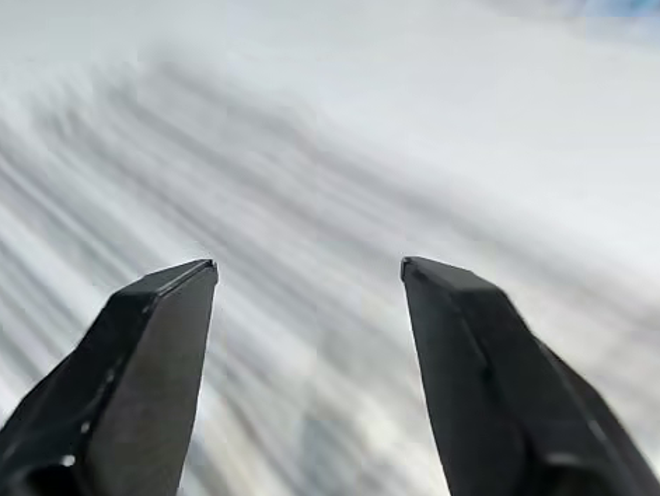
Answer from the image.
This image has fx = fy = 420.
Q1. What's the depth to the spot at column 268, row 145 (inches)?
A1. 9.8

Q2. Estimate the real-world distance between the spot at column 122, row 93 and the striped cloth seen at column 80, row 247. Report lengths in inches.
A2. 5.6

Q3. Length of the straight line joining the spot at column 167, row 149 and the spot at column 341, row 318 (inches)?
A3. 5.9

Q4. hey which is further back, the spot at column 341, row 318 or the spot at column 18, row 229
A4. spot at column 18, row 229

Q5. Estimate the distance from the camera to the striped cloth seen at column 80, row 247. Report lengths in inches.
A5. 7.5

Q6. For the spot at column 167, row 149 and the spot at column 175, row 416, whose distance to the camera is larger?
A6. spot at column 167, row 149

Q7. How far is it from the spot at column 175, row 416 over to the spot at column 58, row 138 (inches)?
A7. 9.3

